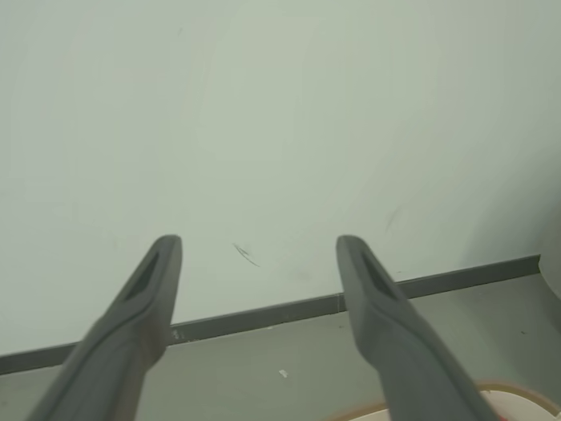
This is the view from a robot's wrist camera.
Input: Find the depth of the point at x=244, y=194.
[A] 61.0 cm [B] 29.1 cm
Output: A
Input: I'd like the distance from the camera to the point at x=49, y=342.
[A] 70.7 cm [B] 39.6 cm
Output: A
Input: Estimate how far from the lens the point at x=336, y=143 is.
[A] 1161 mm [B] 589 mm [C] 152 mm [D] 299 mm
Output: B
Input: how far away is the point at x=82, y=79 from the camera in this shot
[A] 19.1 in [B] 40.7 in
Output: A
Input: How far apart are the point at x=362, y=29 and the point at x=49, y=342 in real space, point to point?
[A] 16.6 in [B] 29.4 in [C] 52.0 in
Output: B
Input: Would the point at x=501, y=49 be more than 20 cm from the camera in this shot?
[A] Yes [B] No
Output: A
